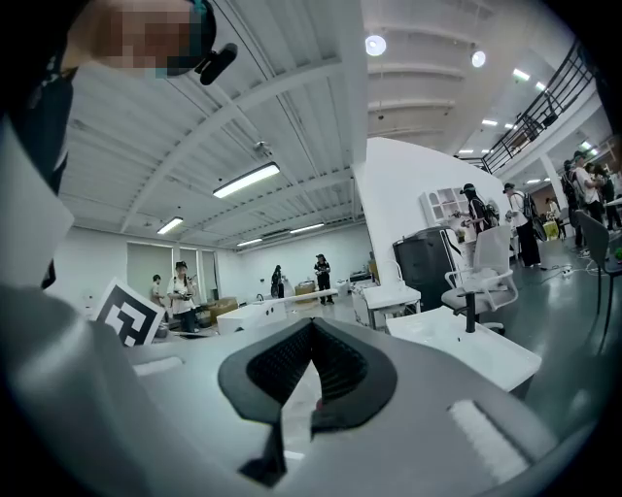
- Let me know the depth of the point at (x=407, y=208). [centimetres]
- Depth: 253.6 centimetres.
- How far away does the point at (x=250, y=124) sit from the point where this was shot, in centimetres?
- 115.3 centimetres from the camera.
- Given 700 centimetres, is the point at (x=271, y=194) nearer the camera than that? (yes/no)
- Yes
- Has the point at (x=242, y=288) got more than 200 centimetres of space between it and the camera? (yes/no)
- Yes
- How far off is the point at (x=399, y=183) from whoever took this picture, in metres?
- Close to 2.602 metres.
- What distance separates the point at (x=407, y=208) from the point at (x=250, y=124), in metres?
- Straight line: 2.891 metres.
